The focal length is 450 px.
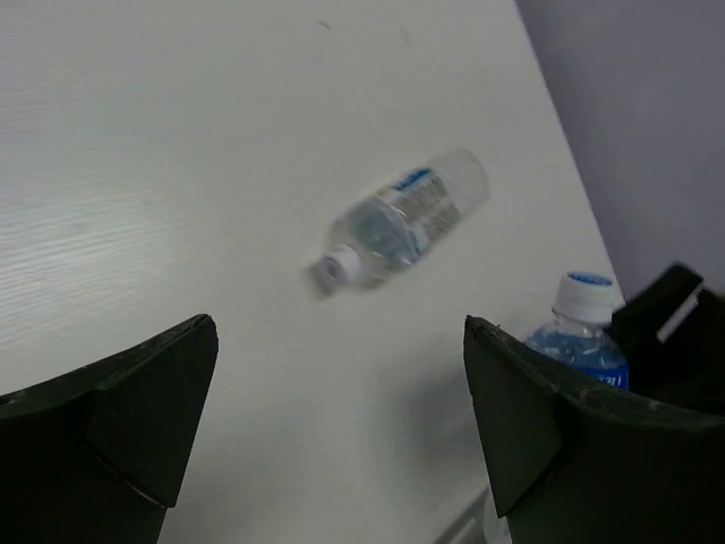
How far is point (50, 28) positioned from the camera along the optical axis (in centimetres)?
28.5

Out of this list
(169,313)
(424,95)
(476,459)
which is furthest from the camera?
(424,95)

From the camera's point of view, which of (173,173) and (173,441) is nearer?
(173,441)

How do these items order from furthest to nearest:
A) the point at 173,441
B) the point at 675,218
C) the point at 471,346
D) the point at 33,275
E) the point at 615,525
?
the point at 675,218 → the point at 33,275 → the point at 471,346 → the point at 173,441 → the point at 615,525

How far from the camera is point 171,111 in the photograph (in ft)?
1.06

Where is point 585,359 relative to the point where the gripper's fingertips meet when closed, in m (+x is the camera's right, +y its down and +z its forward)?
(0.145, 0.034, 0.117)

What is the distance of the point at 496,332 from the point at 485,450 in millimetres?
34

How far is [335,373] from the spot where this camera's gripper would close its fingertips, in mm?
223

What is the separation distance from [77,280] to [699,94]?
2.422 feet

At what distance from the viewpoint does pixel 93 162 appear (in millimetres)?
286

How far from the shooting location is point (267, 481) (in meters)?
0.32

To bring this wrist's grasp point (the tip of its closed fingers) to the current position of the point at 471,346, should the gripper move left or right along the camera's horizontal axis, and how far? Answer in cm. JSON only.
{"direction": "right", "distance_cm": 4.2}

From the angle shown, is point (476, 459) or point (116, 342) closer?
point (116, 342)

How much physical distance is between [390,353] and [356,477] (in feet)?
0.35

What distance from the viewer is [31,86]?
0.27 meters

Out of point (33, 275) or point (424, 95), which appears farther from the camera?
point (424, 95)

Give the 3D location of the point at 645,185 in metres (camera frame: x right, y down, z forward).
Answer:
(0.436, -0.136, 0.659)

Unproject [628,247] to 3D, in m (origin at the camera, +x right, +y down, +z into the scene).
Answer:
(0.438, -0.046, 0.704)

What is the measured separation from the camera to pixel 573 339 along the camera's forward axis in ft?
0.89

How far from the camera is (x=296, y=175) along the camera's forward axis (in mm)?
375

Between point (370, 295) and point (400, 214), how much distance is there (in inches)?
3.32

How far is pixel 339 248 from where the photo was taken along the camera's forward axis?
0.34m

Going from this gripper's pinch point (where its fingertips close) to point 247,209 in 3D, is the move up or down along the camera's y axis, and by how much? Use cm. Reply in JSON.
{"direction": "up", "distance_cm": 6.9}

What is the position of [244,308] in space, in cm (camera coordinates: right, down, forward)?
(-8.1, 2.4, 32.8)

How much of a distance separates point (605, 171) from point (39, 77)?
28.47 inches

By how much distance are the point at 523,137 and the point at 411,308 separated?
0.33m

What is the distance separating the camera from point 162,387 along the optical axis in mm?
110
